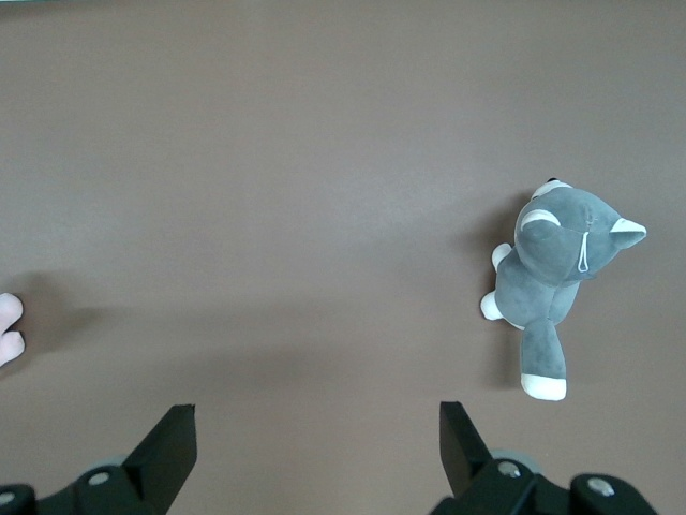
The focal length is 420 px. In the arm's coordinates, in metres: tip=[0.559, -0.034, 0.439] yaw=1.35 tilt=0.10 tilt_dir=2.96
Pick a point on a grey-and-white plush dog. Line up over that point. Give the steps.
Grey-and-white plush dog: pixel (553, 268)
Going straight down, the gripper lands at: (337, 295)
Error right in the image ≈ 0.254 m
Error up in the image ≈ 0.039 m
Image right, in the arm's axes = (cos(yaw), sin(yaw)) = (cos(1.35), sin(1.35)) = (0.219, 0.976)
Image up, in the arm's axes = (-sin(yaw), cos(yaw)) = (-0.976, 0.219)
Move = error right · image right + error up · image up = 0.254 · (0.219, 0.976) + 0.039 · (-0.976, 0.219) = (0.018, 0.256) m
New position = tip + move = (0.559, -0.034) + (0.018, 0.256) = (0.577, 0.222) m
Length of the move = √(0.018² + 0.256²) = 0.257 m
Lined up before the move (within 0.02 m)? 0.257 ≥ 0.02, so no
